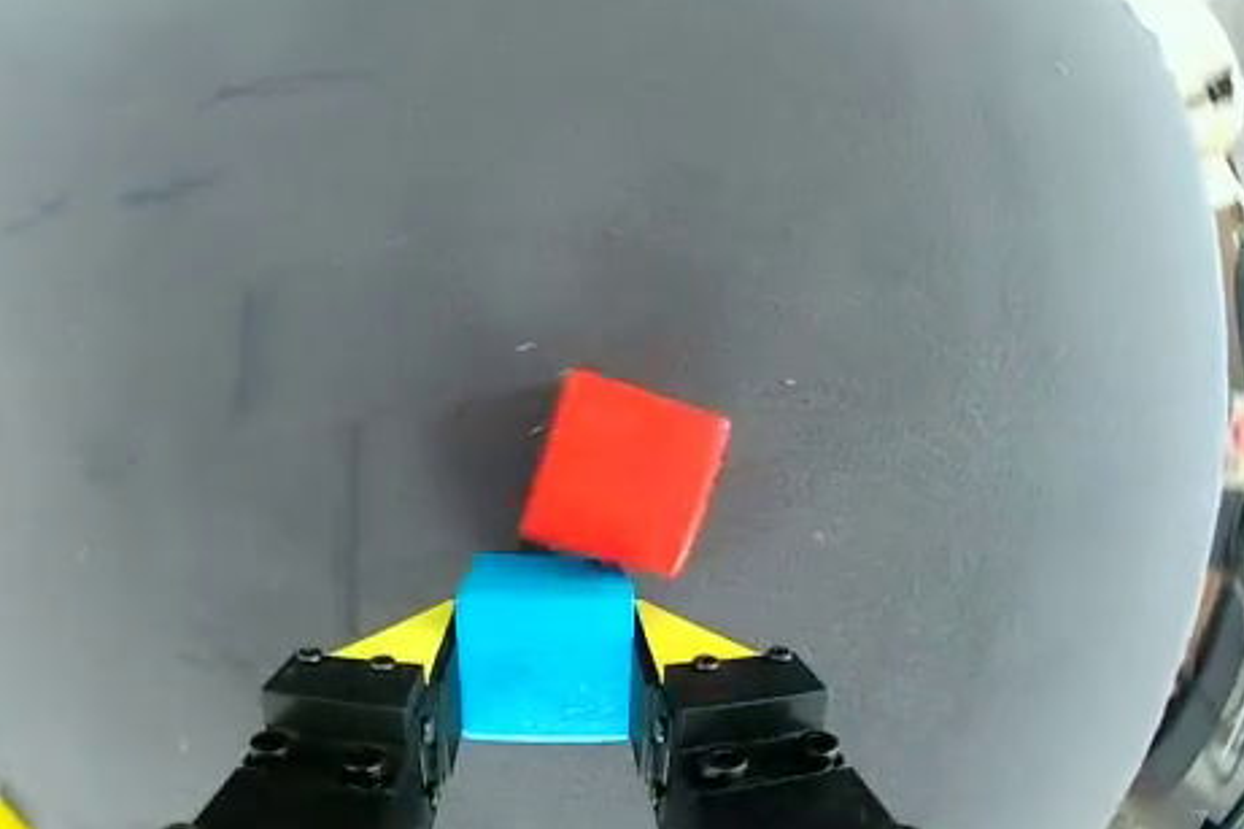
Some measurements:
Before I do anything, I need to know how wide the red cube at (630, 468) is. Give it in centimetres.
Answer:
~3.0 cm
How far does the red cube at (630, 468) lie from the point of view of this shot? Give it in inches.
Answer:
~3.8 in
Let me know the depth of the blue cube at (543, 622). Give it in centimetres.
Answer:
~9.0 cm
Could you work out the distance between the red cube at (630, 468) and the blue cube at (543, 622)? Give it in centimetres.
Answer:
~3.0 cm
